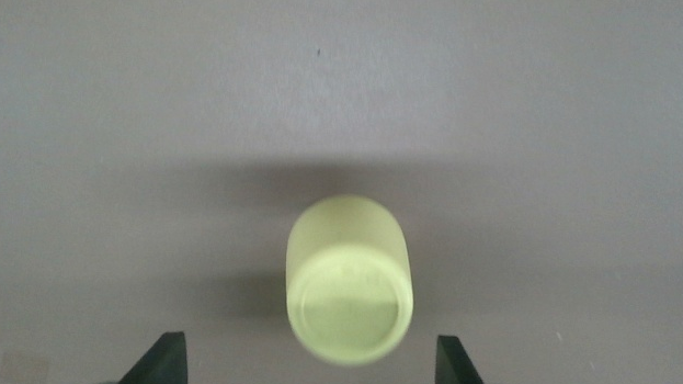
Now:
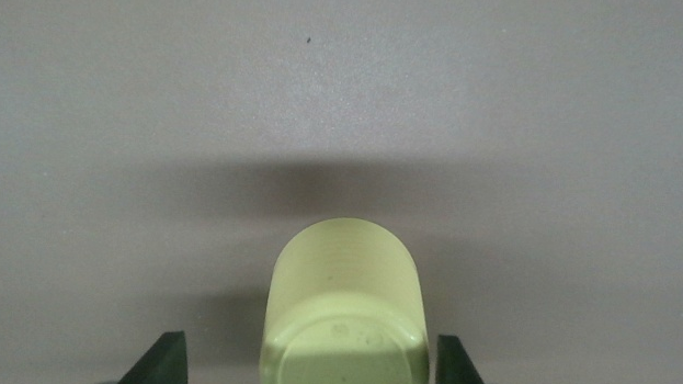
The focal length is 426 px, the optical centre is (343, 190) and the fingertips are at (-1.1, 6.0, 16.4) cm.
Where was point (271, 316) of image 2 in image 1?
[289, 272]
